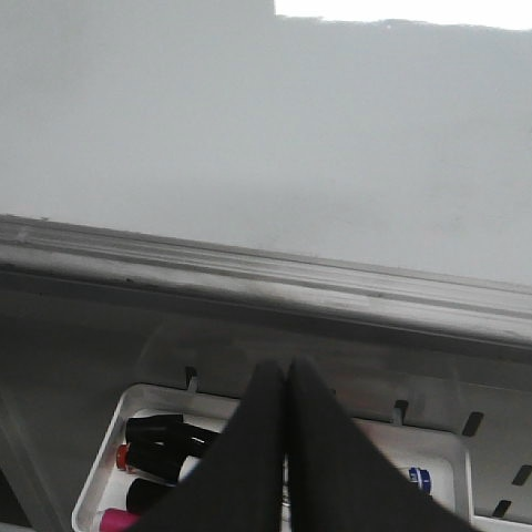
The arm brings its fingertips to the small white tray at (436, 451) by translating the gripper 0.09 m right, 0.14 m down and 0.15 m forward.
